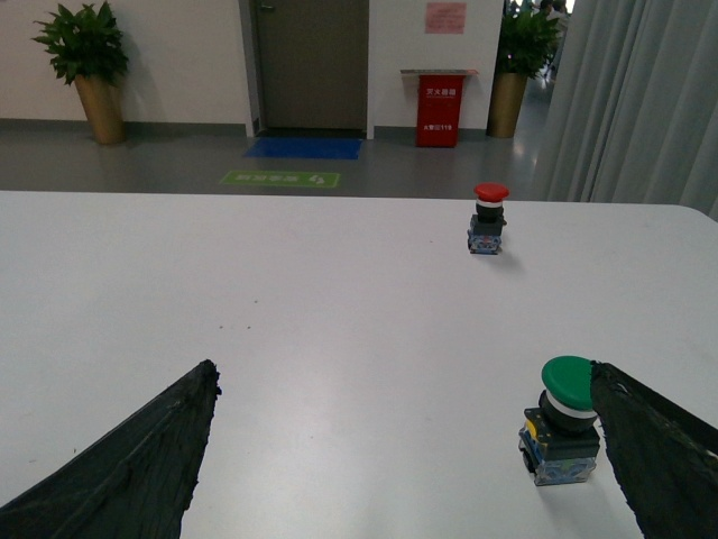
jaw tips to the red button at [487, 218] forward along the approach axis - 38.6 cm
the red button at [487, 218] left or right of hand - right
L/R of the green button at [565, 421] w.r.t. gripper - right
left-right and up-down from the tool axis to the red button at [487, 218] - right: 13.2 cm, down: 12.4 cm
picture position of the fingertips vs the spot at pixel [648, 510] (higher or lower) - higher
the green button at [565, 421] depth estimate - 23.7 cm
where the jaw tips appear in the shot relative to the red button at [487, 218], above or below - below
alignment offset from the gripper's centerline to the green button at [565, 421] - right: 10.2 cm, down: 11.7 cm
